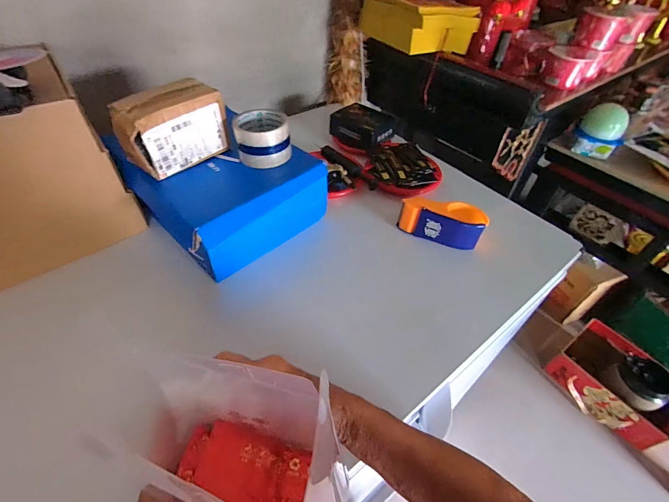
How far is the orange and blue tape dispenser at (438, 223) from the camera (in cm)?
62.7
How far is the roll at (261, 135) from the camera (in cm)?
57.5
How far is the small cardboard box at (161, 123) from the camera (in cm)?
52.8
